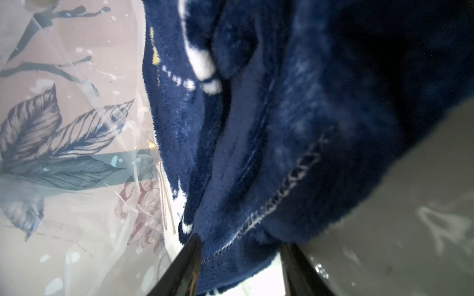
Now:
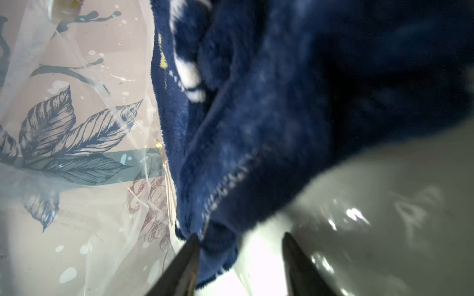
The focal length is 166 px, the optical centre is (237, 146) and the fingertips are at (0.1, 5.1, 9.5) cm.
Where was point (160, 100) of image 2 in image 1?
[152, 98]
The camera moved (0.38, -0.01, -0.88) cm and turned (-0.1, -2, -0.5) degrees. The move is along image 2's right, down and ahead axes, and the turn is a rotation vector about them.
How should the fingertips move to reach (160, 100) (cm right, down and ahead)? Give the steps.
In image 1: (152, 98)
Lens distortion: small
Corrected for the turn = (152, 98) rotated by (0.1, 2, 0.5) degrees = (160, 98)
Parallax in y = 98 − 100 = -2 px, too small to triangulate
Estimated depth ≈ 27.7 cm
Right of the camera ≈ -12.9 cm
Down from the camera ≈ -7.2 cm
Offset = (right, down, depth) − fingertips = (-12.9, -7.2, 27.7) − (0.1, 5.1, 9.5) = (-13.0, -12.3, 18.2) cm
Between the fingers? no
